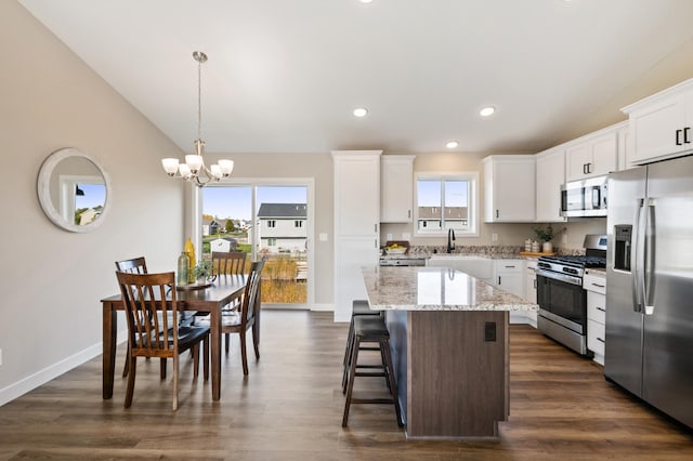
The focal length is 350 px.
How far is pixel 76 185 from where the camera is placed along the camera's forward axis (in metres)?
3.29

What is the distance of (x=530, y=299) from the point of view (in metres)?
4.50

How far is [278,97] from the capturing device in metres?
3.99

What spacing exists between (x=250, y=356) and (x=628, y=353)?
129 inches

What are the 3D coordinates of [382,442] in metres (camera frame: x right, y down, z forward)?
(0.22, 1.31, 2.13)

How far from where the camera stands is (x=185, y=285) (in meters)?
3.02

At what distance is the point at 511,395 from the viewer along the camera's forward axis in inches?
106

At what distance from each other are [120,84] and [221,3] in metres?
1.79

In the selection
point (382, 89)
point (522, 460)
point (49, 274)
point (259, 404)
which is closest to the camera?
point (522, 460)

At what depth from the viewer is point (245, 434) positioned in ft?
7.26

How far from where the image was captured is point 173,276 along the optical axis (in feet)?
7.93

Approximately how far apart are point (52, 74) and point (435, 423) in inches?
165

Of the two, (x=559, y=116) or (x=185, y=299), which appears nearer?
(x=185, y=299)

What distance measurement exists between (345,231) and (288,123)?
5.29ft

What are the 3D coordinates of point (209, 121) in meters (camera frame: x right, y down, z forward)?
(-1.78, -1.42, 4.49)

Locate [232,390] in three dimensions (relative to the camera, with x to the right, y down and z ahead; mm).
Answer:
(-923, 1290, 2789)

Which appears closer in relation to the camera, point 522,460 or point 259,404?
point 522,460

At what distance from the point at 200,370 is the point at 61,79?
2.97 meters

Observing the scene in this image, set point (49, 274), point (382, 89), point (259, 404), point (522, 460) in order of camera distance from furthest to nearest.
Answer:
1. point (382, 89)
2. point (49, 274)
3. point (259, 404)
4. point (522, 460)

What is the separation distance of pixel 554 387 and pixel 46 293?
14.4 ft

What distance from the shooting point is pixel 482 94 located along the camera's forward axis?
12.7 ft

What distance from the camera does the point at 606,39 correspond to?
3.07 meters

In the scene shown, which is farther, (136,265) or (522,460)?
(136,265)
